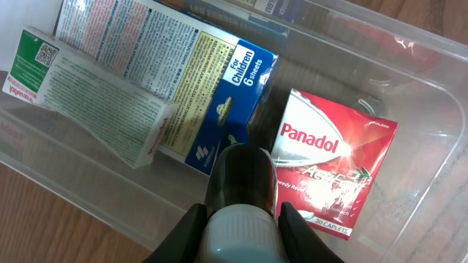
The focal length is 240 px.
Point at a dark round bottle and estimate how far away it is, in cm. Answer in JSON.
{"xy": [241, 175], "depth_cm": 9.6}
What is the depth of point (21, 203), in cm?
25.4
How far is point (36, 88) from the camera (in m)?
0.16
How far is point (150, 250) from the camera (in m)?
0.23
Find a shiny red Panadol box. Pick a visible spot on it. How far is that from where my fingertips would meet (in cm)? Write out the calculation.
Where the fingertips would meet: pixel (233, 215), depth ≈ 9.5 cm
Shiny red Panadol box: pixel (333, 172), depth ≈ 15.2 cm
Forward = object depth − fingertip depth = 15.2 − 9.5 = 5.7 cm
Right of the fingertips ≈ 6.3 cm
Down from the fingertips ≈ -0.8 cm
Straight-line distance = √(forward² + right² + down²) = √(5.7² + 6.3² + (-0.8)²) = 8.5 cm
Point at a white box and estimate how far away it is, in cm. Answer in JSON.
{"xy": [88, 95], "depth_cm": 15.6}
